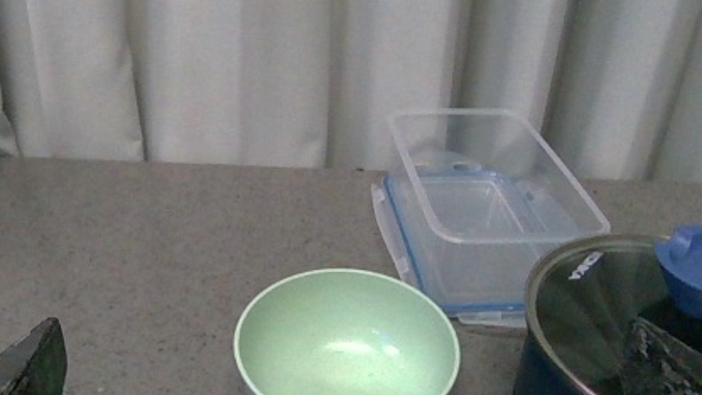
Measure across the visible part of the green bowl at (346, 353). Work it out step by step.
Actual span ≈ 13.0 cm
Edge pixels: (237, 362), (458, 362)
Apparent span = 458 - 237 = 221 px
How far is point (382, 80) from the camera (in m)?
0.657
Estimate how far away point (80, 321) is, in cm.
50.5
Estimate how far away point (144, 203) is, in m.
0.651
